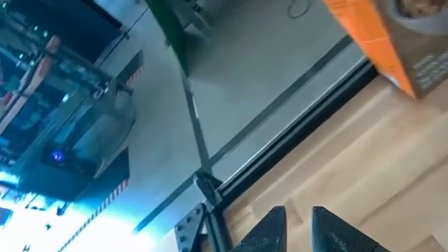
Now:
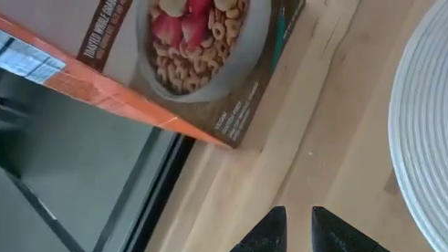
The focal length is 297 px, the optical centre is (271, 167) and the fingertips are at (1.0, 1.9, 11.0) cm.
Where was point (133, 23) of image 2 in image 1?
out of view
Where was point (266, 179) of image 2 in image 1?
[437, 142]
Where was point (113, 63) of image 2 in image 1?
out of view
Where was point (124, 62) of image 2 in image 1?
out of view
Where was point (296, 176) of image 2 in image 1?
out of view
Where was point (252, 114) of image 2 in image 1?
out of view
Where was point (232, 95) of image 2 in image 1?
out of view
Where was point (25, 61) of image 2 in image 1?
out of view
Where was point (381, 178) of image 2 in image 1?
out of view
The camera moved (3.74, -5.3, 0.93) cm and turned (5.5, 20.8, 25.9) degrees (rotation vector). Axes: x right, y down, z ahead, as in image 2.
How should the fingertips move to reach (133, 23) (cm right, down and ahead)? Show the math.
In image 1: out of view, so can't triangulate
Depth ≈ 21.1 cm
Right of the camera ≈ -10.0 cm
Down from the camera ≈ -10.4 cm
Offset = (right, down, depth) - fingertips = (-10.0, -10.4, 21.1) - (1.0, 1.9, 11.0) = (-11.0, -12.3, 10.1) cm
Would the fingertips close on that exact spot? no
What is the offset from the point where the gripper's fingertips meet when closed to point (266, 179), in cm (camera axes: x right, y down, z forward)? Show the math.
In image 1: (437, 142)
Lens distortion: small
With the camera's turn undone = (437, 142) rotated by (-5.5, -20.8, -25.9) degrees = (299, 132)
Shift in y = 132 - 179 = -47 px
Pixels from centre = 132 - 167 = -35 px
Depth = (focal length · move down - pixels from centre · move ahead) / shift = (297 · (-5.3) - (-35) · 0.93) / (-47) = (-1574.1 - (-32.55)) / (-47) = -1541.55 / (-47) = 32.8 cm
Right of the camera = (x - centre x) · depth / focal length = (266 - 271) · 32.8 / 297 = -0.6 cm
Down from the camera = (y - centre y) · depth / focal length = (179 - 167) · 32.8 / 297 = 1.3 cm
Offset = (right, down, depth) - fingertips = (-0.6, 1.3, 32.8) - (1.0, 1.9, 11.0) = (-1.6, -0.6, 21.8) cm
Would the fingertips close on that exact spot? no
